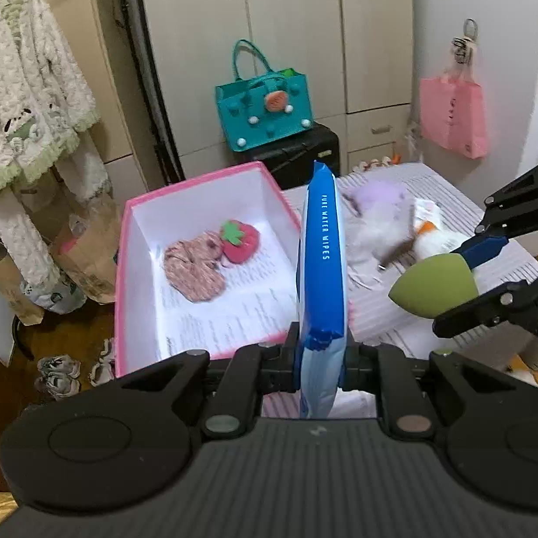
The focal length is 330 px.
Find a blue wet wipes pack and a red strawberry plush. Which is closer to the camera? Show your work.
Blue wet wipes pack: pixel (323, 315), depth ~ 9.5 cm
Red strawberry plush: pixel (241, 238), depth ~ 44.3 cm
Comparison: 9.5 < 44.3
Answer: blue wet wipes pack
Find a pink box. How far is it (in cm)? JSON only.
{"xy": [158, 325], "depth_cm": 37.1}
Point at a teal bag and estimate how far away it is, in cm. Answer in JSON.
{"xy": [265, 108], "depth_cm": 94.8}
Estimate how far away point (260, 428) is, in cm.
5.7
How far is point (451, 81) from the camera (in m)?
1.014
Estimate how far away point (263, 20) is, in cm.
89.8
